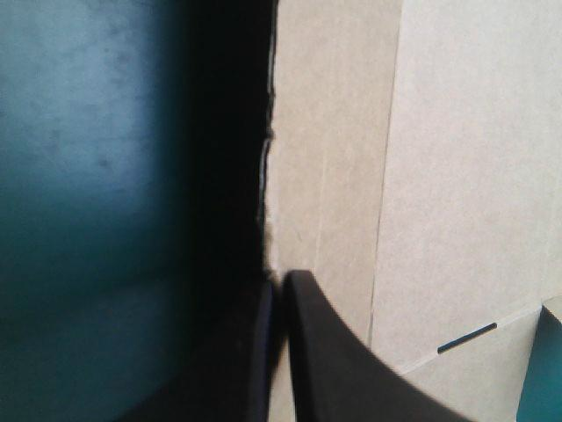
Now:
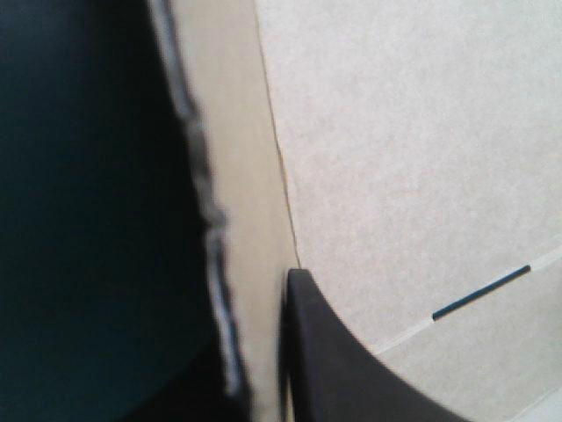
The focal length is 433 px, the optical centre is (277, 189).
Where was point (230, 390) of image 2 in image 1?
on the gripper
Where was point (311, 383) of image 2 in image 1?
on the gripper
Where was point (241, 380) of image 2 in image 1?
on the gripper
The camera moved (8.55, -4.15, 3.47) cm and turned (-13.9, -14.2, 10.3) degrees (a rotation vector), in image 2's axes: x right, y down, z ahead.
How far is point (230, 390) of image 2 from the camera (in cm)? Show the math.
Match in image 1: it moves with the camera, so can't triangulate
Depth ≈ 6.6 cm
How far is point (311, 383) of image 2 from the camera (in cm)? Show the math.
Match in image 1: it moves with the camera, so can't triangulate
Depth ≈ 6.8 cm
